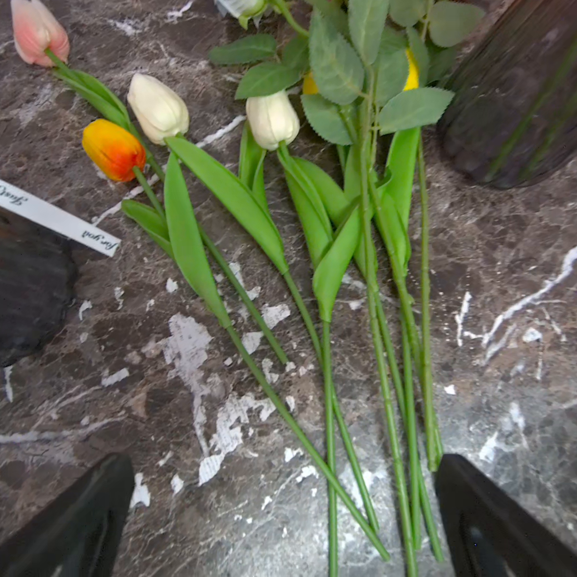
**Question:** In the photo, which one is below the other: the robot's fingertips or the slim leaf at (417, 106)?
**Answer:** the robot's fingertips

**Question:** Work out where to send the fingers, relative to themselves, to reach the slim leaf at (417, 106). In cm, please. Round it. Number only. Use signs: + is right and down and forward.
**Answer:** (9, -9, 19)

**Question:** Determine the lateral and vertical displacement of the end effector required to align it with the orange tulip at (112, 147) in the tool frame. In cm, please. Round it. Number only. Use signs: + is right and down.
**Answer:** (-12, -7)

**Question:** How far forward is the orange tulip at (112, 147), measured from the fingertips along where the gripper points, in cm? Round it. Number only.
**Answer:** 18

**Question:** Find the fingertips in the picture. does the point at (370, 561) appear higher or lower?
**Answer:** lower

